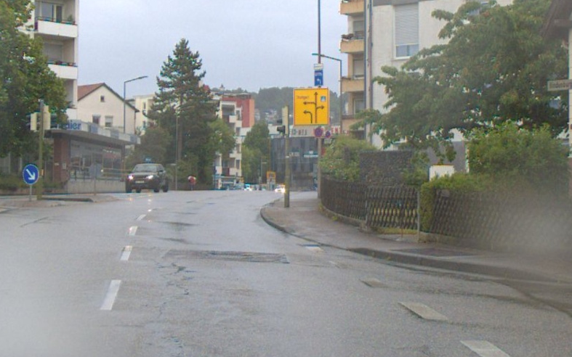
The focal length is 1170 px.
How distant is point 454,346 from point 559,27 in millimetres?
16344

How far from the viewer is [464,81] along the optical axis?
27152 millimetres

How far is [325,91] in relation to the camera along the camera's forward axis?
48.6 metres

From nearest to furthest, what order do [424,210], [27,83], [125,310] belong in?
[125,310], [424,210], [27,83]

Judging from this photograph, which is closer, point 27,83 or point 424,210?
point 424,210

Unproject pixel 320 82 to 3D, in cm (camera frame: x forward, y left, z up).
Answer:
(4871, -141, 380)

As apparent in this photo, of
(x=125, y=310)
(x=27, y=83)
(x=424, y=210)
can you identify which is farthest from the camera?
(x=27, y=83)

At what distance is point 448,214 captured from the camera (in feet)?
70.4

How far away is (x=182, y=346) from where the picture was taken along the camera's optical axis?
9.58 m

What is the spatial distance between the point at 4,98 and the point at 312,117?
739 inches

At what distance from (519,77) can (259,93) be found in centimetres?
2257

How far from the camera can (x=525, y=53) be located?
27033 mm

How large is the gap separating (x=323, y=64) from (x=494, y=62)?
19.4 meters

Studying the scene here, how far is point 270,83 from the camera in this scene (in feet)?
160

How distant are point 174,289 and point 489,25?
1523 centimetres

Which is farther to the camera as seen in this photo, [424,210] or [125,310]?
[424,210]

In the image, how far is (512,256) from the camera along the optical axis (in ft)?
62.5

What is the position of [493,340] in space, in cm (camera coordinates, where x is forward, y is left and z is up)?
(1020, -179, -134)

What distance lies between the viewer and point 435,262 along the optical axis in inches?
733

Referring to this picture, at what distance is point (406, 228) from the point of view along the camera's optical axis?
2584 cm

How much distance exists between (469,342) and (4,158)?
64.0 meters

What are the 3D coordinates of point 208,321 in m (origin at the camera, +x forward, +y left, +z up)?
(11.04, 0.73, -1.28)
